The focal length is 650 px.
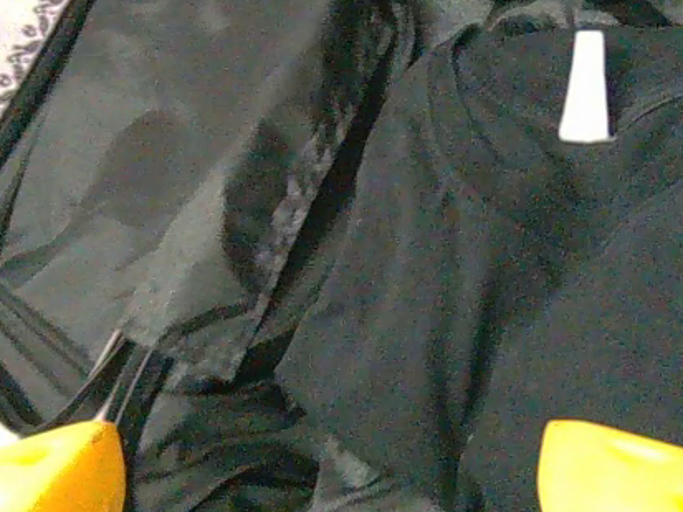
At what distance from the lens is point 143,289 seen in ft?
1.096

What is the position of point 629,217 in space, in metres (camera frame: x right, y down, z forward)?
(0.108, -0.015, 0.245)

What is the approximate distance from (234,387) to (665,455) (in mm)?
289

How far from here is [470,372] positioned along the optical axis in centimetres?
28.0

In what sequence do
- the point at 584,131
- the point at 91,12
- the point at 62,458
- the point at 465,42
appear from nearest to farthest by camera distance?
the point at 62,458 → the point at 584,131 → the point at 465,42 → the point at 91,12

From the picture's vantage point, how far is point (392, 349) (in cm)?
29.0

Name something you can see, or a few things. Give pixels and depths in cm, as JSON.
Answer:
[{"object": "folded black shirt", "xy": [659, 268], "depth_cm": 22.0}]

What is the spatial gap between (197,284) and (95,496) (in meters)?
0.246

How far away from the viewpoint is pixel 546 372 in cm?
24.4

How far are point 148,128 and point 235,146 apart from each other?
0.147 m

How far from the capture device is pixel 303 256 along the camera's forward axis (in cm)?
35.1

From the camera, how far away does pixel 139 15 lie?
0.499 m

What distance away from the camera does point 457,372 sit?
0.920 ft

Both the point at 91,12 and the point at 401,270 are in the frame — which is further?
the point at 91,12

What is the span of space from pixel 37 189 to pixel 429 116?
344mm

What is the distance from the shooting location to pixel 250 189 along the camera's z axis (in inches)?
13.10

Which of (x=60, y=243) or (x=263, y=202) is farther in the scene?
(x=60, y=243)

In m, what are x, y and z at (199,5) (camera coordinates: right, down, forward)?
(-0.104, -0.183, 0.459)
